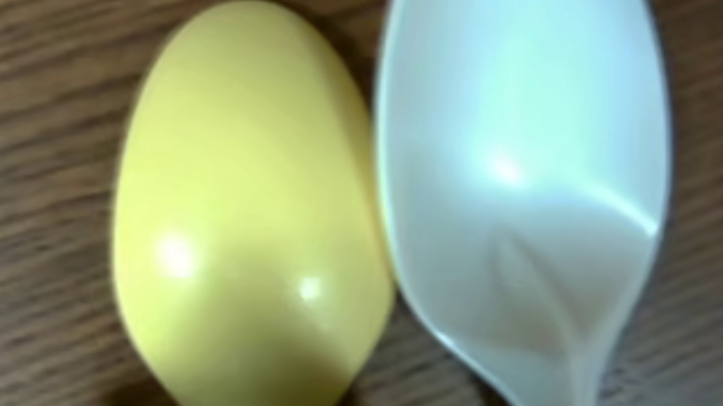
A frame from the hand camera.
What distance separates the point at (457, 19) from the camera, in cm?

9 cm

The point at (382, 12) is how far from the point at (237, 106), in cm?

2 cm

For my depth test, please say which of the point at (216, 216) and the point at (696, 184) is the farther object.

The point at (696, 184)

